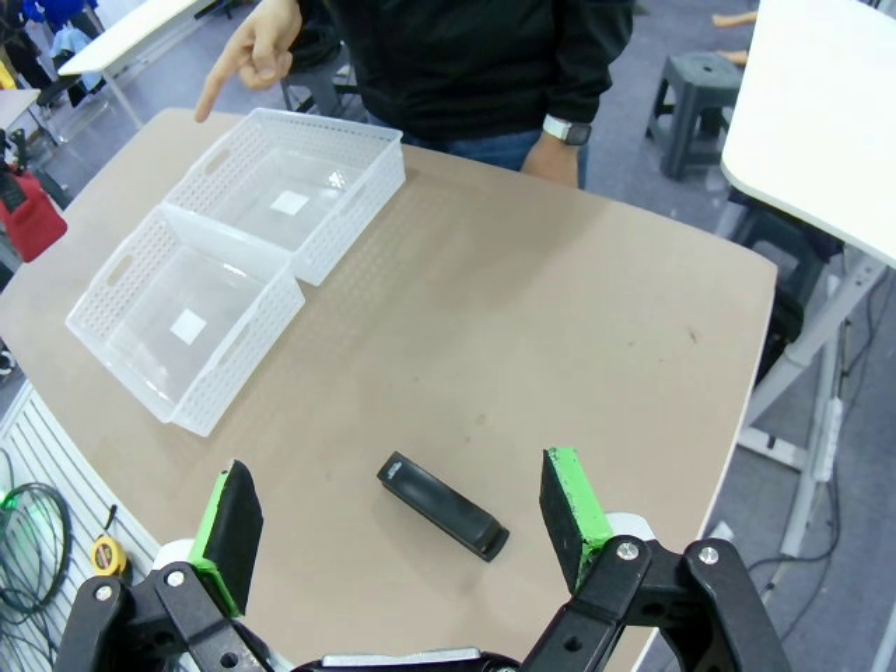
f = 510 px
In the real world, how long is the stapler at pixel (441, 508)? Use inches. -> 4.7 inches.
